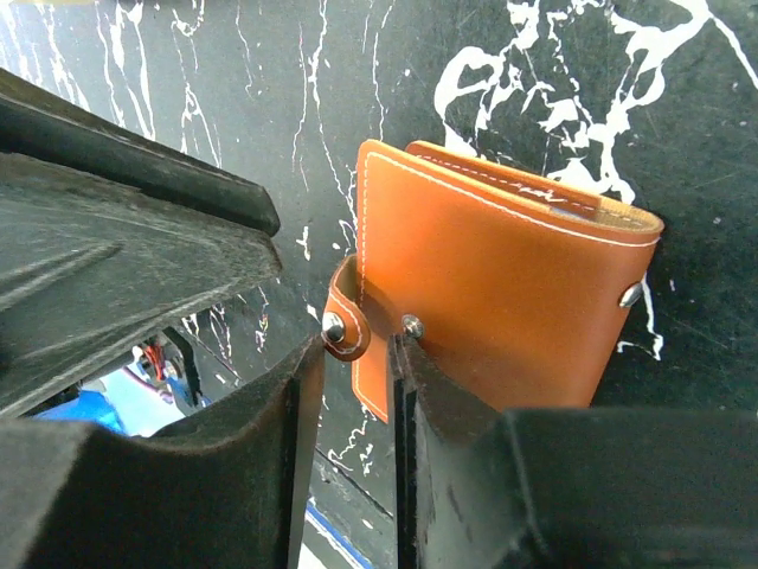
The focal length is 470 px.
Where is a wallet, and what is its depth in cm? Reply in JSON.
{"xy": [512, 269], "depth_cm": 11.0}
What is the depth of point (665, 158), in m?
0.10
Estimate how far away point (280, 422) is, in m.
0.08
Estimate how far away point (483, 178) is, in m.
0.12
